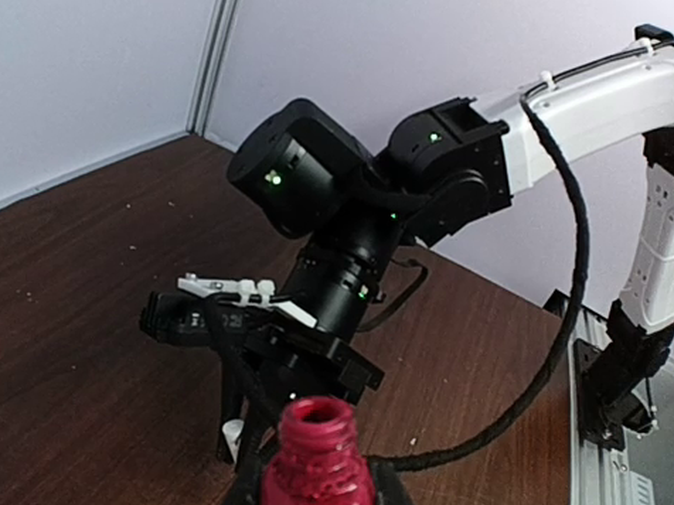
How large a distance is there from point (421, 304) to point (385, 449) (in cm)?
24.1

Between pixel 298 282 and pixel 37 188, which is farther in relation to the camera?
pixel 37 188

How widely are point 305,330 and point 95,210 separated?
0.394 m

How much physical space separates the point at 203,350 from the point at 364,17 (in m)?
0.552

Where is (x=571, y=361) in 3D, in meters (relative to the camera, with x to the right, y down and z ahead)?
(0.332, 0.154, 0.609)

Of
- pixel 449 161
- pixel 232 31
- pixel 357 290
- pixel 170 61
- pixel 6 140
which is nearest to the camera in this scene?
pixel 449 161

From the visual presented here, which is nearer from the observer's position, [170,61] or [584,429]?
[584,429]

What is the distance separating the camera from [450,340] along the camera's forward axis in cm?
56.4

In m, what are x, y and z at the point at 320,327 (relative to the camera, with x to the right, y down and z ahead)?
(-0.010, 0.046, 0.289)

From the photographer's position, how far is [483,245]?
776mm

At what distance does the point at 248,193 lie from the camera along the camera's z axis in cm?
27.6

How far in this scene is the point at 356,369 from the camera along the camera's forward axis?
0.910 feet

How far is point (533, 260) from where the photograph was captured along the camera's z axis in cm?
75.9

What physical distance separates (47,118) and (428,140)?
19.31 inches

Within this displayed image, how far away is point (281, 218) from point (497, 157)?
139mm

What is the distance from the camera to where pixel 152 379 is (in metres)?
0.375

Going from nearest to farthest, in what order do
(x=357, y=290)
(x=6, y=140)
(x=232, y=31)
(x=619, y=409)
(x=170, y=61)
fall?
(x=357, y=290) < (x=6, y=140) < (x=619, y=409) < (x=170, y=61) < (x=232, y=31)

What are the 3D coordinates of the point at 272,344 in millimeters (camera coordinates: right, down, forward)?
(-38, 55, 279)

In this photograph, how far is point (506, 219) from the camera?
0.748m

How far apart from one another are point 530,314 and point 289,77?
1.784 feet

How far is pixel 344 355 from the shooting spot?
0.875ft

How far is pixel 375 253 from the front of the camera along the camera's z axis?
0.311 metres
